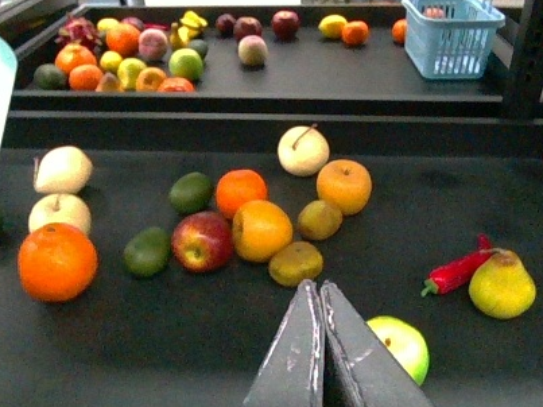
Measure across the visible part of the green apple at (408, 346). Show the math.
Real size: about 6.8 cm
Edges: (383, 316), (428, 369)
Size in the image = sqrt((428 - 383)^2 + (369 - 316)^2) = 70 px
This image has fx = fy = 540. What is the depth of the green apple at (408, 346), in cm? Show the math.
Distance = focal length * real size / size in the image = 540 * 6.8 / 70 = 52.5 cm
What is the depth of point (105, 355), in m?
0.612
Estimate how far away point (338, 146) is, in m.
1.004
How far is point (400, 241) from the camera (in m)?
0.785
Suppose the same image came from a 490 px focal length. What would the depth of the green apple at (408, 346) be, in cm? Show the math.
Distance = focal length * real size / size in the image = 490 * 6.8 / 70 = 47.6 cm
